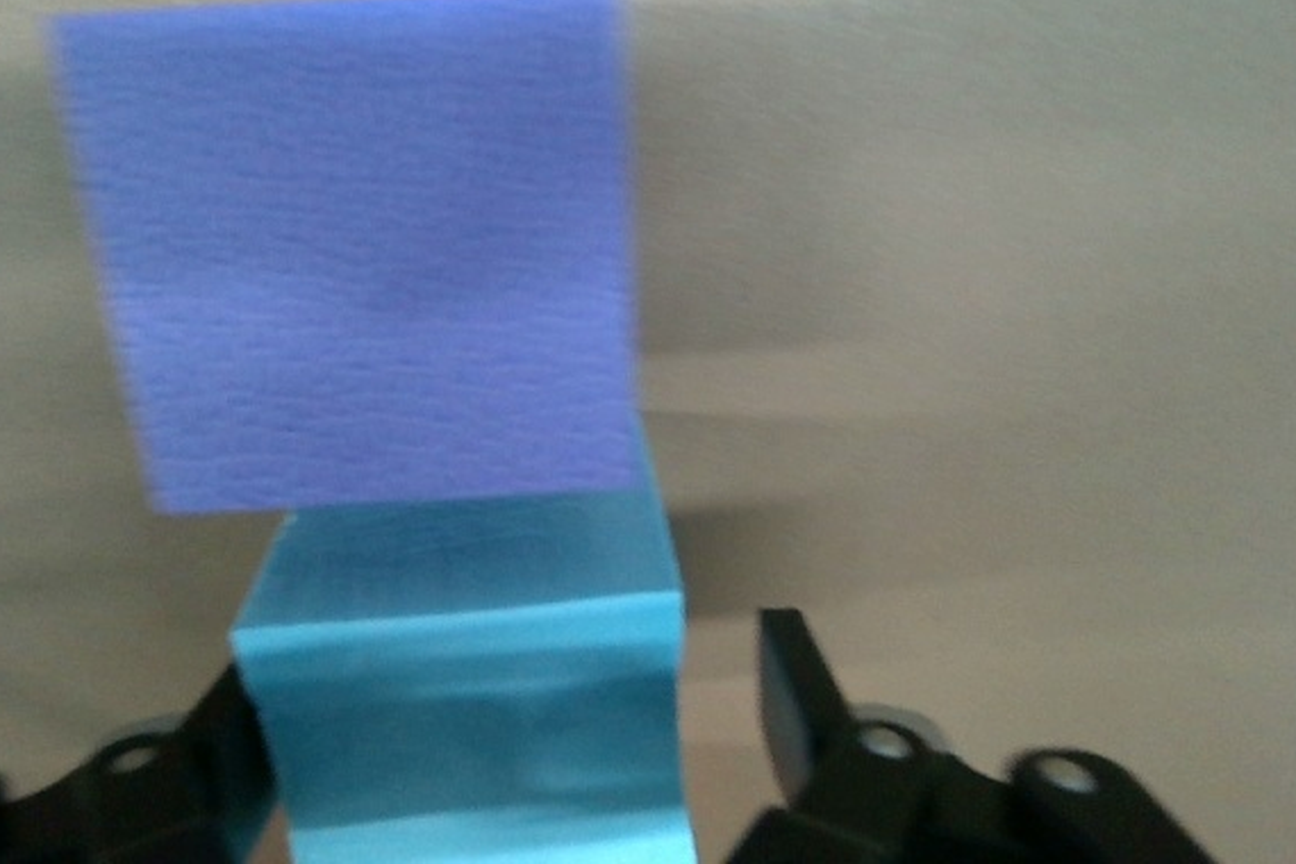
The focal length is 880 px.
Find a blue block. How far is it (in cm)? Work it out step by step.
Position in the image: (460, 669)
Endpoints: (251, 694), (676, 673)
Span in pixels = √((676 − 251)² + (694 − 673)²) = 426 px
Actual span ≈ 5.6 cm
Depth = focal length × actual span ÷ span in pixels = 880 × 5.6 ÷ 426 = 11.6 cm
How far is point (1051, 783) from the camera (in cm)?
9.9
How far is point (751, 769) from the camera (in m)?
0.205
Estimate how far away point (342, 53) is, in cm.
9.0
